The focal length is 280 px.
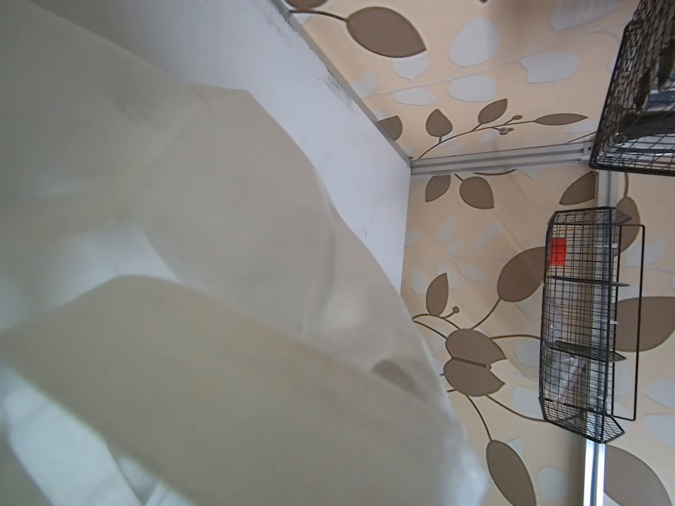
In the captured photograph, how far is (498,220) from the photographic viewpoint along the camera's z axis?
26.89 inches

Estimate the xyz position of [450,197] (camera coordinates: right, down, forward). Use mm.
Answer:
(302, -140, 748)

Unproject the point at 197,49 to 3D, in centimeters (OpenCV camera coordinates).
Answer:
(-11.9, -16.3, 24.3)

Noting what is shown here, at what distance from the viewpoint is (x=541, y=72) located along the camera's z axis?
0.41m

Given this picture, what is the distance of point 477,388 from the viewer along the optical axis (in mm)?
677

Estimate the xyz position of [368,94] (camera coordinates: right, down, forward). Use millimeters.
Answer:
(56, -263, 497)

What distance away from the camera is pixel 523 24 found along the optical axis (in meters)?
0.34

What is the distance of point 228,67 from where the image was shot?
268 mm

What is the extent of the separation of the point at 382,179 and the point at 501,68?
0.25m

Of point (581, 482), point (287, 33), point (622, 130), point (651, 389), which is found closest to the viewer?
point (622, 130)

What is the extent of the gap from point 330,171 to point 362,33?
0.17m

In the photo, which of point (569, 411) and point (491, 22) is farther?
point (569, 411)

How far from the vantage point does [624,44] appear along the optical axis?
287mm

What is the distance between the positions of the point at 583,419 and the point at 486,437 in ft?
0.69

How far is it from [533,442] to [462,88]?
2.295 feet

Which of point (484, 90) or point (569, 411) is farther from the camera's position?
point (569, 411)

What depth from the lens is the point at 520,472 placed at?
2.029 ft

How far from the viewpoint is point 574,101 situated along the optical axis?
46.1cm

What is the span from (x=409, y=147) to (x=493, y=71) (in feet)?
0.93

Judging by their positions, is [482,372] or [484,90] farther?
[482,372]

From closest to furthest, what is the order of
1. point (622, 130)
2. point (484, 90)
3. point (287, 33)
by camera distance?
point (622, 130) → point (287, 33) → point (484, 90)

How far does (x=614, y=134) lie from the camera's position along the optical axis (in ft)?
0.82

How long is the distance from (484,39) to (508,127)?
0.25 m
